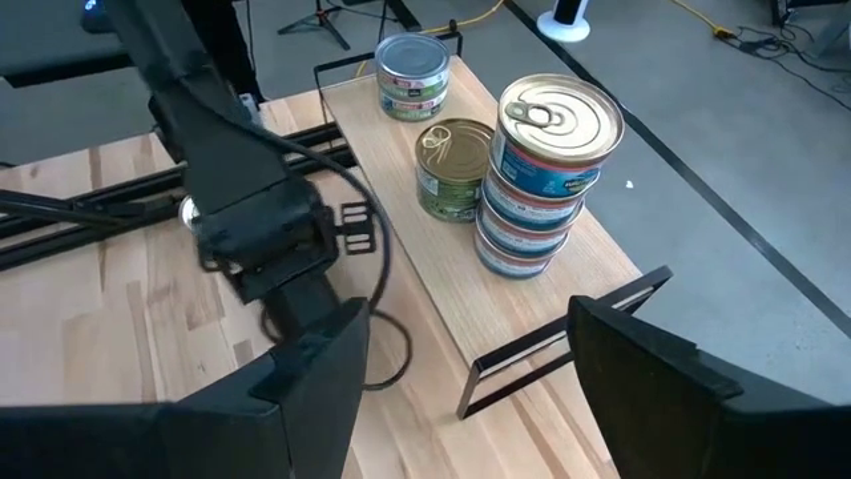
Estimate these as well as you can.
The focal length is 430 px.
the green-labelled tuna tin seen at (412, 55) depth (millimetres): 491
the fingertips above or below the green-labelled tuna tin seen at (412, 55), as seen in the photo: below
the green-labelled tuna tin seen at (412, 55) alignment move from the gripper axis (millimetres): 37 to the left, 82 up
